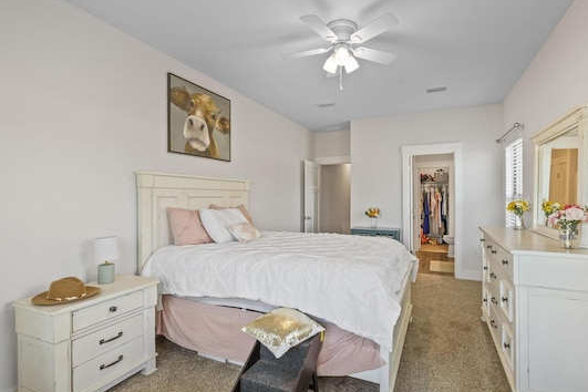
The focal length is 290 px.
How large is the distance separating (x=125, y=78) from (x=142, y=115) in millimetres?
341

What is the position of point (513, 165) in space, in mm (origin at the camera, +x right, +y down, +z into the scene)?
(2921, -409, 3748)

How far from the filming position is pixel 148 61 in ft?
9.49

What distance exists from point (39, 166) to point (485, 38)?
12.3 ft

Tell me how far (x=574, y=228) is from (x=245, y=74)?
11.0 ft

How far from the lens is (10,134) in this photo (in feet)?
6.56

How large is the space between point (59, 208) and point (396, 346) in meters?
2.64

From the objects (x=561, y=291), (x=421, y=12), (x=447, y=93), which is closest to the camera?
(x=561, y=291)

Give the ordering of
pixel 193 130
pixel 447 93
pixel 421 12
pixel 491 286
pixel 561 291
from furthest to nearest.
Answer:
pixel 447 93, pixel 193 130, pixel 491 286, pixel 421 12, pixel 561 291

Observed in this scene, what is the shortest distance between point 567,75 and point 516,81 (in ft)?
5.06

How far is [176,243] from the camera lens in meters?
2.86

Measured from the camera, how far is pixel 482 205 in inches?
179

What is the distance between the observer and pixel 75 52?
91.9 inches

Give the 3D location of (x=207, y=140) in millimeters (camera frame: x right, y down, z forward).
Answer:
(-1020, -672, 3547)

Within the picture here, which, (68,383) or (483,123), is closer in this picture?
(68,383)

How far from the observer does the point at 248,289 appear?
2226 millimetres

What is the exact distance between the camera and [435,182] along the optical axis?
7.81m

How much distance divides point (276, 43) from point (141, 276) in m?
2.43

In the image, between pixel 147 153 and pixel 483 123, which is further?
pixel 483 123

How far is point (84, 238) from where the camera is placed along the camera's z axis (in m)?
2.39

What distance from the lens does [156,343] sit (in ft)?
9.22

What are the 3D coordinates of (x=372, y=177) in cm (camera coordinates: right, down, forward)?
(146, -34, 533)

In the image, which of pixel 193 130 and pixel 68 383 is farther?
pixel 193 130
